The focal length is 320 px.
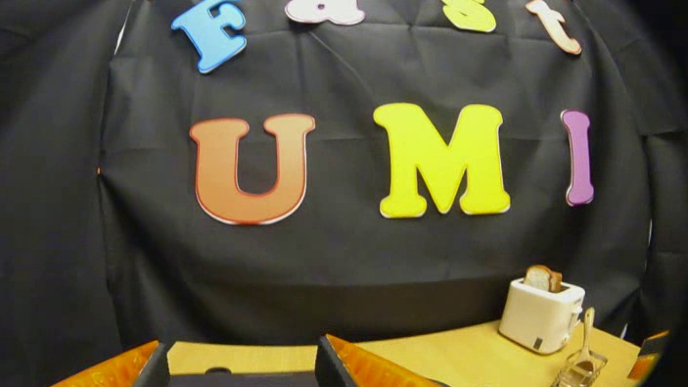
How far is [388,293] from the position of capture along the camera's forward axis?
68.9 cm

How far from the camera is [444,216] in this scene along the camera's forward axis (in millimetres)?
703

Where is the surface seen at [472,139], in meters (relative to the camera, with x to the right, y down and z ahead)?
(0.317, -0.145, 0.699)

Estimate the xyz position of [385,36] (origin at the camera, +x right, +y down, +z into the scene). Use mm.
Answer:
(141, -463, 731)

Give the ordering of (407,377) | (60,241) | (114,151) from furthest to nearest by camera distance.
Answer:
(114,151) > (60,241) > (407,377)

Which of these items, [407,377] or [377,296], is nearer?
[407,377]

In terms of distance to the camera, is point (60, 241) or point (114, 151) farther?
point (114, 151)

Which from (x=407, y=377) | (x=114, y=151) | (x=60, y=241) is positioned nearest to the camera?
(x=407, y=377)

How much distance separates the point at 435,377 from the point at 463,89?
720 mm

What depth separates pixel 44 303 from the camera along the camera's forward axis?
0.424 m

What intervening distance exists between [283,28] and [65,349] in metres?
1.151

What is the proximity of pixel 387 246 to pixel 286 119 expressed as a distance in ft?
1.348

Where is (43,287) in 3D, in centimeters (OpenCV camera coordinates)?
(-67.4, 24.8, 43.3)

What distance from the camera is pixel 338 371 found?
0.107 meters

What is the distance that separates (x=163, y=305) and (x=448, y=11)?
48.12 inches

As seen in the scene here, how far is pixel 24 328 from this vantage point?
0.353 m

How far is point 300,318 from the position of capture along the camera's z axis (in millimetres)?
680

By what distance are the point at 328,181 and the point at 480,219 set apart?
38.1 cm

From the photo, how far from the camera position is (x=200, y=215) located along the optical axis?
66.6cm

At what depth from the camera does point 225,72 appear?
74.1cm

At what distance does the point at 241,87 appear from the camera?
0.737m

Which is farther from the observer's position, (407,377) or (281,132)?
(281,132)

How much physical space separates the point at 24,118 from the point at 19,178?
0.588 ft
